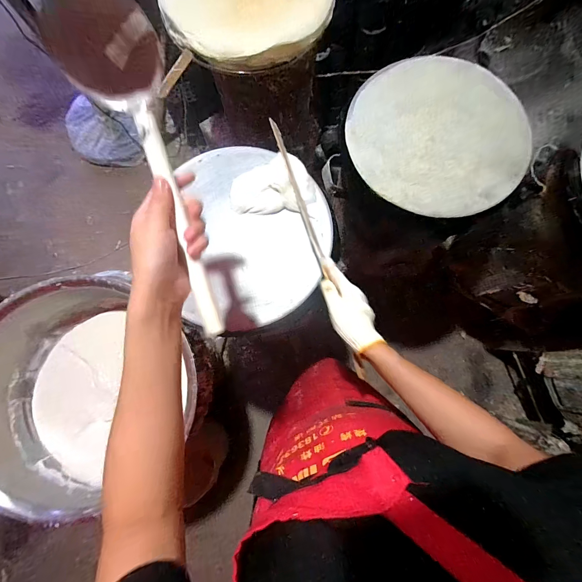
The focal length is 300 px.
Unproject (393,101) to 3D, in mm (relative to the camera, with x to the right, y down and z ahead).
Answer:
(216, -399, 621)

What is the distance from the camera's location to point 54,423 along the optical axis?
30.12 inches

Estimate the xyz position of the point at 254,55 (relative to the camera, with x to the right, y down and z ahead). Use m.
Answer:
(-0.080, -0.512, 0.643)

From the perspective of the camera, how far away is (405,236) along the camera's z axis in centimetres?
127.1

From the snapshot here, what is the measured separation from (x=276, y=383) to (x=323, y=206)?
3.276ft

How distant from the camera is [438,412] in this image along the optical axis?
38.9cm

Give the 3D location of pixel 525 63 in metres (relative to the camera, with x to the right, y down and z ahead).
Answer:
(1.178, -1.142, 1.482)

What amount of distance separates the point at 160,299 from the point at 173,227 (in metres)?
0.078

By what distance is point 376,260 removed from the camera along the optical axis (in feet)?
4.548

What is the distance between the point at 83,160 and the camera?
154.9cm

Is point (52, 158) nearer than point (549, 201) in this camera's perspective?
No

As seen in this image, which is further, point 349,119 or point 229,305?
point 349,119

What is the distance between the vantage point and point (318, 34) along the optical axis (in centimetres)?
64.8

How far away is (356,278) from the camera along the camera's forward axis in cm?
145.7

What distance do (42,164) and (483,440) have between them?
7.188ft

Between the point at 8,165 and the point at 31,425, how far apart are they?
157.2 centimetres

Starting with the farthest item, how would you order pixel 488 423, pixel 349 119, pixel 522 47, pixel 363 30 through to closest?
pixel 522 47 > pixel 363 30 > pixel 349 119 > pixel 488 423

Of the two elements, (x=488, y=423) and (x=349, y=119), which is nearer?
(x=488, y=423)

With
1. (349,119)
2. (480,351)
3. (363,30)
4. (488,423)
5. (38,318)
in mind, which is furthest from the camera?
(480,351)

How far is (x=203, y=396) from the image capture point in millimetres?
816

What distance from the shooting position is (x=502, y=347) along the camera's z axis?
3.890ft

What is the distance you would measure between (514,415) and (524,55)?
173.4 cm

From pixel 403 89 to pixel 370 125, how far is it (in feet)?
0.339
